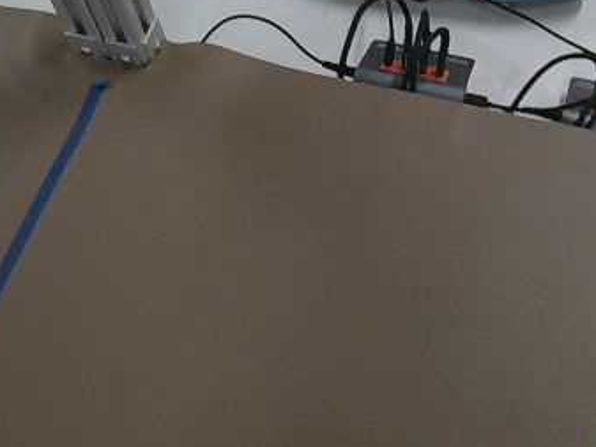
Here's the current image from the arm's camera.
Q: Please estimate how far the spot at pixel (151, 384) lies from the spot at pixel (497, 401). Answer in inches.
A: The distance is about 8.3 inches.
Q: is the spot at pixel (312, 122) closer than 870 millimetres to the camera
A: yes
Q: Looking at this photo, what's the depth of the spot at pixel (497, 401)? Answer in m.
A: 0.480 metres, roughly.
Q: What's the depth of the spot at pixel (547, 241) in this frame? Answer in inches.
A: Its depth is about 20.6 inches.
